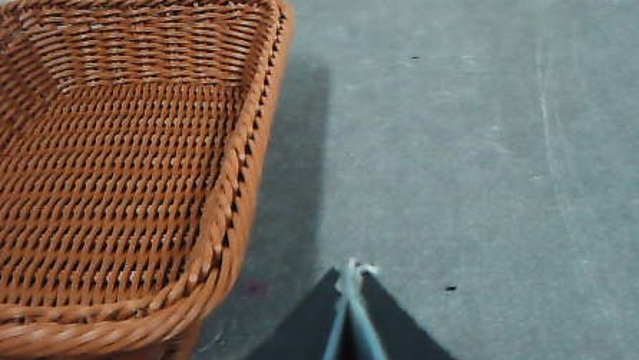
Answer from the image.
How far should the hand move laterally to line up with the basket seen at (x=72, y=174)?
A) left 6 in B) right 6 in
A) left 6 in
Please estimate how far the basket lies ahead of the gripper tips along its pointing axis.
A) 8 in B) 4 in
A) 8 in
